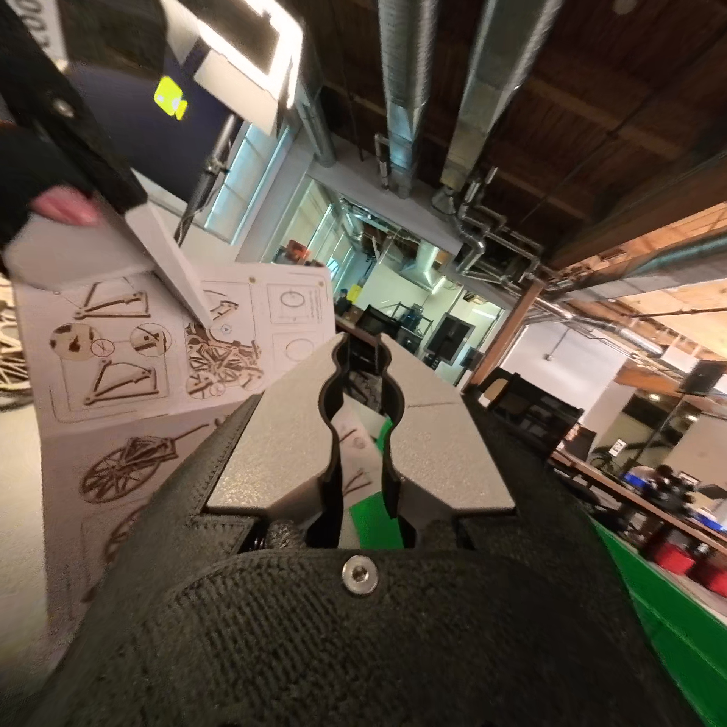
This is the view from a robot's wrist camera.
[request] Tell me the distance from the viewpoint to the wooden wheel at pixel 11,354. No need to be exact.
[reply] Along the camera's viewing axis, the wooden wheel at pixel 11,354 is 22 centimetres out.
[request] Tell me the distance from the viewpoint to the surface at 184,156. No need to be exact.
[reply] Along the camera's viewing axis, the surface at 184,156 is 183 centimetres out.
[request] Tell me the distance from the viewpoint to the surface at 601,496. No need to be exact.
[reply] Along the camera's viewing axis, the surface at 601,496 is 493 centimetres out.
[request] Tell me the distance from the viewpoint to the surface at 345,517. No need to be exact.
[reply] Along the camera's viewing axis, the surface at 345,517 is 27 centimetres out.
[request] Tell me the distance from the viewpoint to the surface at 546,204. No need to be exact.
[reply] Along the camera's viewing axis, the surface at 546,204 is 401 centimetres out.
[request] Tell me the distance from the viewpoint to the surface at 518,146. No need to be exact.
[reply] Along the camera's viewing axis, the surface at 518,146 is 352 centimetres out.
